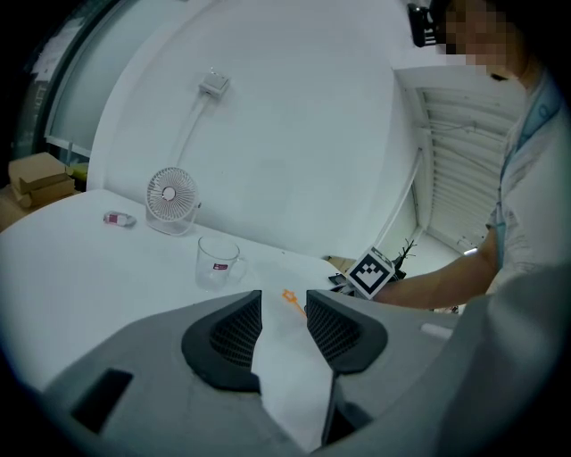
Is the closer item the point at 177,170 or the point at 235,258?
the point at 235,258

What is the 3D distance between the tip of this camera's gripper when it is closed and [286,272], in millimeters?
371

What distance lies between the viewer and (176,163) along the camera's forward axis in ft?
1.265

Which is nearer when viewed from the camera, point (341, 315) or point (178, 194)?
point (341, 315)

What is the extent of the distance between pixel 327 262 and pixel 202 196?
0.718m

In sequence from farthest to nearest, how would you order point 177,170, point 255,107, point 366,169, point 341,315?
point 366,169
point 255,107
point 177,170
point 341,315

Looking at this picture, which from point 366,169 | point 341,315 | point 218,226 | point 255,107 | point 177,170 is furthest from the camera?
point 366,169

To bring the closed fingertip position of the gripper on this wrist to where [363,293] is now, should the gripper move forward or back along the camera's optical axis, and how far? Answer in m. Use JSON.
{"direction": "forward", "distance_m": 0.088}

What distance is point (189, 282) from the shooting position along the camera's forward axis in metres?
0.235

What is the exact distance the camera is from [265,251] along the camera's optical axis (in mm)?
540

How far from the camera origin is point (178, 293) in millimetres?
199

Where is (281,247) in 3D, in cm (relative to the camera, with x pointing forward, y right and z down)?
(78.9, -2.2, 13.2)

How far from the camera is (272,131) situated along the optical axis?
0.489 meters

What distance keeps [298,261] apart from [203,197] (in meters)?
0.482

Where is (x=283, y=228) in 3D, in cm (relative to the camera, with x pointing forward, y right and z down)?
(73.3, -1.0, 1.9)

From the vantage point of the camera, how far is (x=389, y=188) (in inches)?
45.46

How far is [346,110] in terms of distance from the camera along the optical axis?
57.2 centimetres

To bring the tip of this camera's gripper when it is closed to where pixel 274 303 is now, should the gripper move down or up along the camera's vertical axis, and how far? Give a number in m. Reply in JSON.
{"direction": "down", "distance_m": 0.139}

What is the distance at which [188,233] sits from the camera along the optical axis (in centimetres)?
38.2

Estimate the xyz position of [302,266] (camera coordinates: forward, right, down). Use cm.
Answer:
(56.2, 7.3, 17.6)

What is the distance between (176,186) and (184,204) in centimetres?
5.6

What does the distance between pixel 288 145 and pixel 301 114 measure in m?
0.156

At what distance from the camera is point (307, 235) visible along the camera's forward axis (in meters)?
0.846

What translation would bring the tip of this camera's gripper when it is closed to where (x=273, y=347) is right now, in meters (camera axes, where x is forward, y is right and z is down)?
(0.086, -0.029, 0.171)

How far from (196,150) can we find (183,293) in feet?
1.532

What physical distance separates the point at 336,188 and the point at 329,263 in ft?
1.503

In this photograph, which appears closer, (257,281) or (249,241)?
(257,281)
